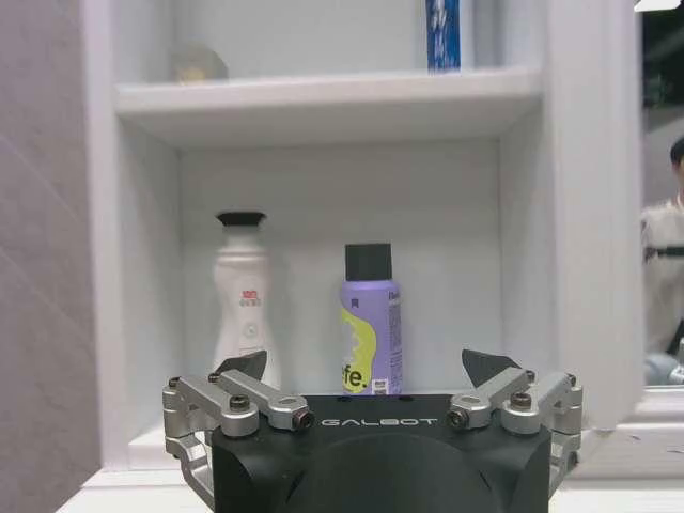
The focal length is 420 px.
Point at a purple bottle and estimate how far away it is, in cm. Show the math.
Pixel: (371, 322)
Opposite edges: (342, 319), (400, 318)
Span in pixels = sqrt((400 - 342)^2 + (319 - 318)^2) = 58 px
True span: about 4.5 cm
Depth = focal length * true span / span in pixels = 420 * 4.5 / 58 = 32.6 cm
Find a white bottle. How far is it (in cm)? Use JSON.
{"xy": [244, 302], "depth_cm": 31.0}
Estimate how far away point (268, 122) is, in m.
0.293
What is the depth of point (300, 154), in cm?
35.9
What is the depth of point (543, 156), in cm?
25.9
